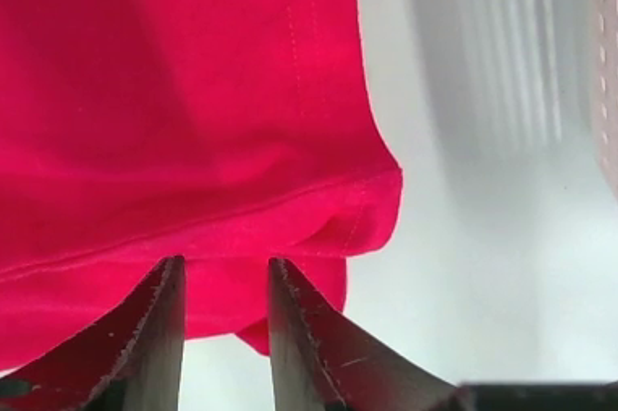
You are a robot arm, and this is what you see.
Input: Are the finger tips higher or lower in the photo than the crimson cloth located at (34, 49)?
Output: Lower.
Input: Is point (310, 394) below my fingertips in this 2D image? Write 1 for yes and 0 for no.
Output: 1.
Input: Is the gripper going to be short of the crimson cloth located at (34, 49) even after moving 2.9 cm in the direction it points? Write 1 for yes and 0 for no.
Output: 1
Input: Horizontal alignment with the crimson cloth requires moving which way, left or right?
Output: Left.
